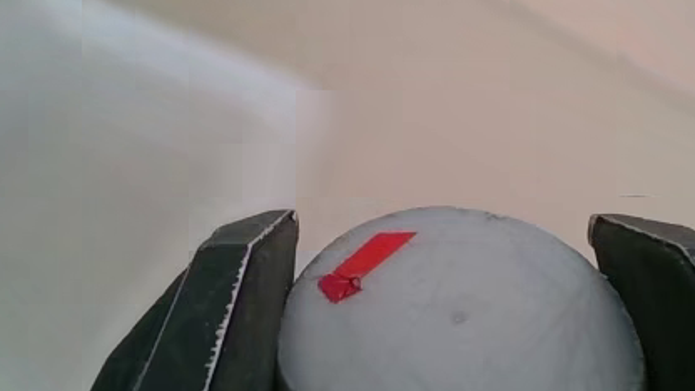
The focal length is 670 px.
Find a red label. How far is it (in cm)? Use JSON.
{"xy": [341, 283], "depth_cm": 8.7}
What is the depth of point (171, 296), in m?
0.071
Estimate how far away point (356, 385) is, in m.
0.075
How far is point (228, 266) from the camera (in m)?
0.073
